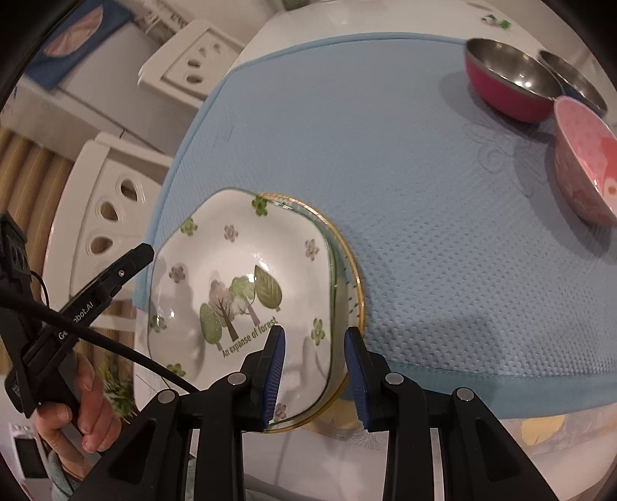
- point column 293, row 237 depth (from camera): 16.0 centimetres
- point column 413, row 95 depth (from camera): 18.4 centimetres
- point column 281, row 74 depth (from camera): 26.7 centimetres
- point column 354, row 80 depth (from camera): 21.5 centimetres
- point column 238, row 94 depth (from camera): 29.3 centimetres
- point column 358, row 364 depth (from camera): 8.7 centimetres
